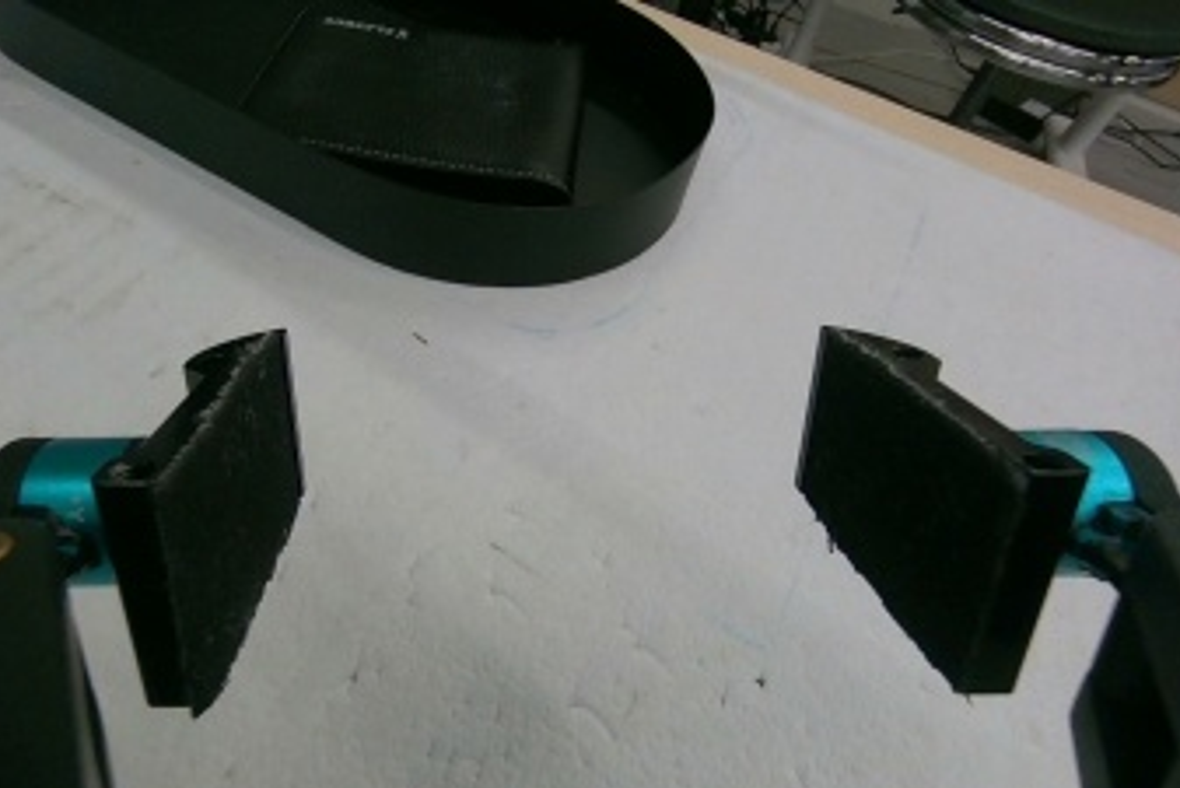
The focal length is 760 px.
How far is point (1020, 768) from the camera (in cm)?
15.9
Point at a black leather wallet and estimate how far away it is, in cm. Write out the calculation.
Pixel: (446, 106)
Edge pixels: (264, 68), (576, 133)
Size in pixels = sqrt((576 - 264)^2 + (133 - 68)^2) = 319 px
Actual size: about 11.1 cm
Distance = focal length * actual size / size in pixels = 760 * 11.1 / 319 = 26.4 cm
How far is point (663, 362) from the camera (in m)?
0.22
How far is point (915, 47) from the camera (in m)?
1.88
